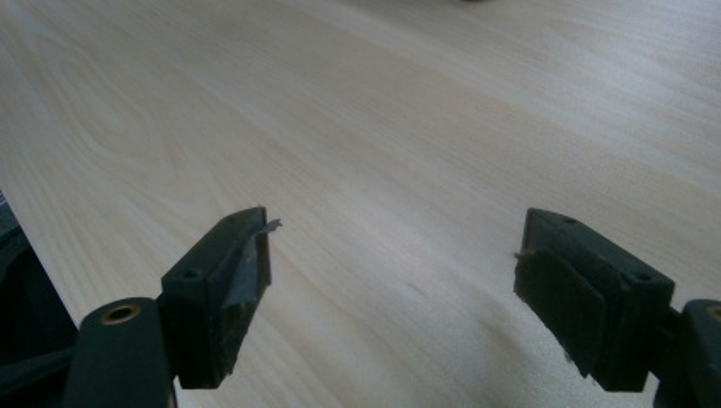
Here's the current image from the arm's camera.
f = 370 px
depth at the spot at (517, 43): 19.2 cm
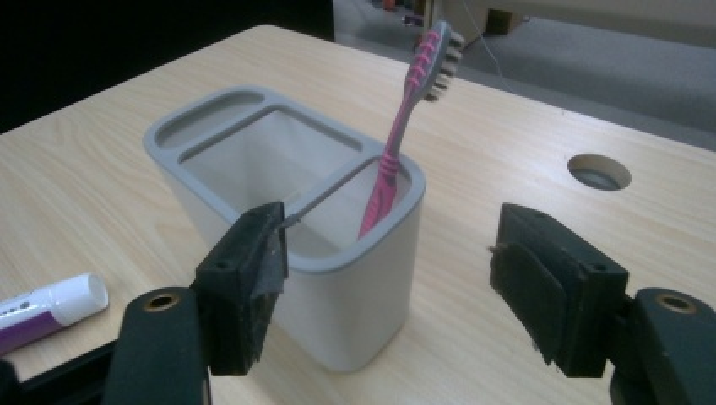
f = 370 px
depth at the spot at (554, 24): 214.7 cm
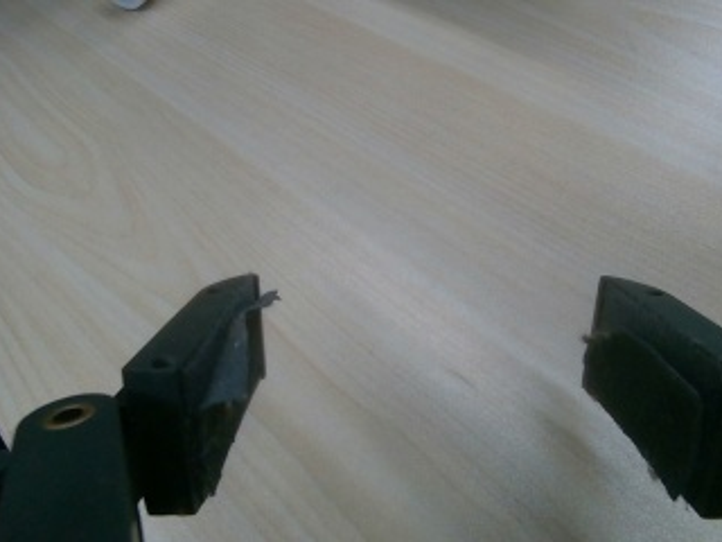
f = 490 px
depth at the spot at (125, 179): 18.7 cm
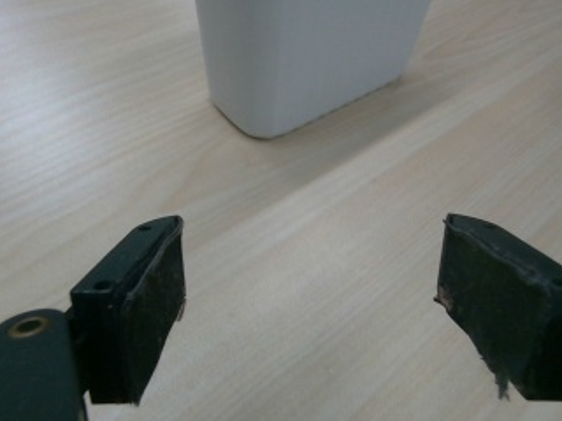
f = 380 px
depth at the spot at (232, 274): 18.3 cm
